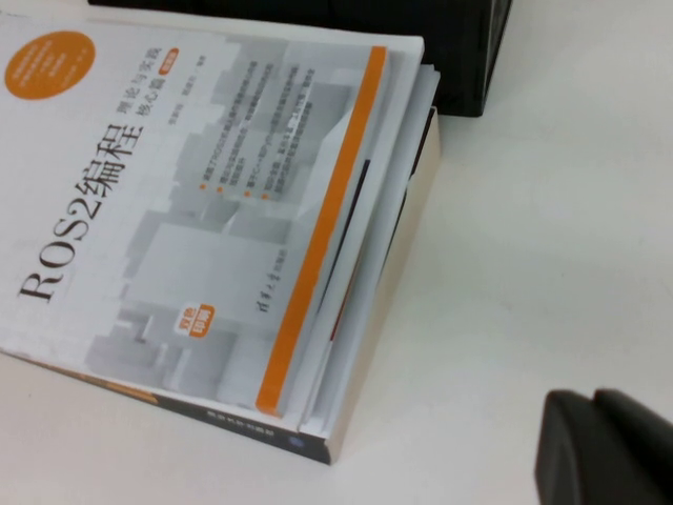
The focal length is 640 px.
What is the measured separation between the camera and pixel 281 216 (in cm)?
28.5

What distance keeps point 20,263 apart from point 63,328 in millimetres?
42

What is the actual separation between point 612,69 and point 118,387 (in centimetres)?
34.0

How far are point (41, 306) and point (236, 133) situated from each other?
0.118 metres

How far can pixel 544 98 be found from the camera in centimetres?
39.2

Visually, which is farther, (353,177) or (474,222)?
(474,222)

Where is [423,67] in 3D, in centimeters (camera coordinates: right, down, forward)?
(5.0, -11.1, 35.9)

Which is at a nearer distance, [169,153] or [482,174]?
[169,153]

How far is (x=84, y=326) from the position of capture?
10.60 inches

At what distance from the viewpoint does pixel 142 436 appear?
32.3 cm

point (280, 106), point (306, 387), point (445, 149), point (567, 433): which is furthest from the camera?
point (445, 149)

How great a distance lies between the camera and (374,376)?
1.056 feet

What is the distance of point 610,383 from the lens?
1.000ft

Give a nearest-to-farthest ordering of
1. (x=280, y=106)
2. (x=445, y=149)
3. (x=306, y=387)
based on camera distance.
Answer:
1. (x=306, y=387)
2. (x=280, y=106)
3. (x=445, y=149)

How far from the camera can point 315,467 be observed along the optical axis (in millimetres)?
304

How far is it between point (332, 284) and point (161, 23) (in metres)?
0.202

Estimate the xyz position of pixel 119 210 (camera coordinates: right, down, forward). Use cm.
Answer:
(-9.9, -2.6, 29.6)

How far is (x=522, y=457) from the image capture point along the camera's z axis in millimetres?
294

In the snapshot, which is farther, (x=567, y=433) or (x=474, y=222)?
(x=474, y=222)

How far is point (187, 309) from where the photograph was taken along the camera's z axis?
10.54 inches

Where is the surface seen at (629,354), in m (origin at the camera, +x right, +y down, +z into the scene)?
(0.142, 0.042, 0.310)

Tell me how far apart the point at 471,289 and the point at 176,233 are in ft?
0.507

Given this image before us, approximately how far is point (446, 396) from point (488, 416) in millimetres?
21
